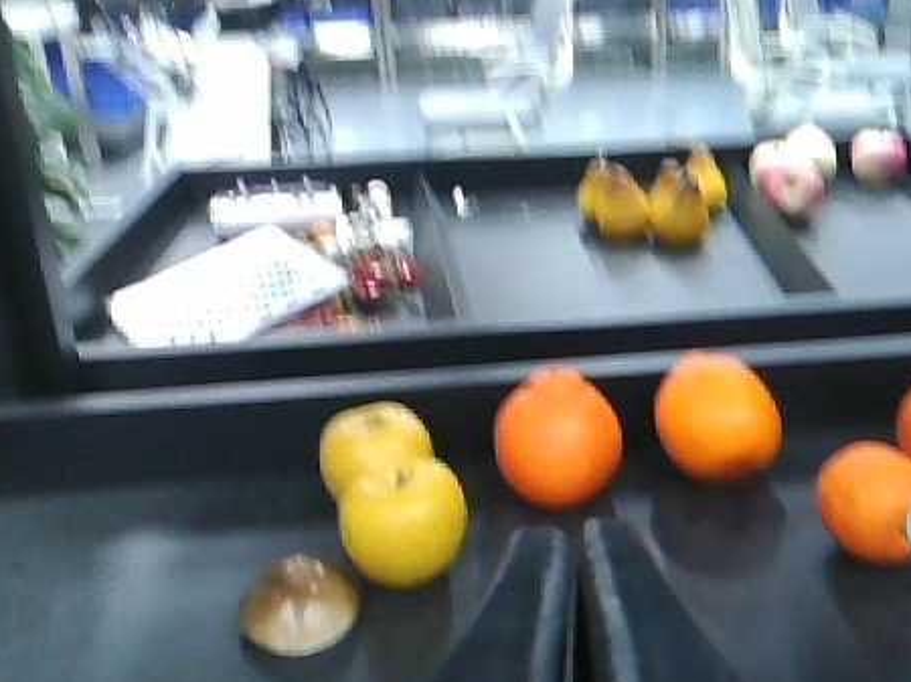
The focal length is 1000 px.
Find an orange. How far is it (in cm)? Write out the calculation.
Location: (713, 409)
Edges: (718, 353), (718, 482)
Span in pixels = 482 - 353 = 129 px
Actual span ≈ 9.8 cm
Distance = focal length × actual span / span in pixels = 1000 × 9.8 / 129 = 76.0 cm
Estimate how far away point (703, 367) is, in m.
0.749
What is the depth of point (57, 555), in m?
0.687
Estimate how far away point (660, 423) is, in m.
0.750
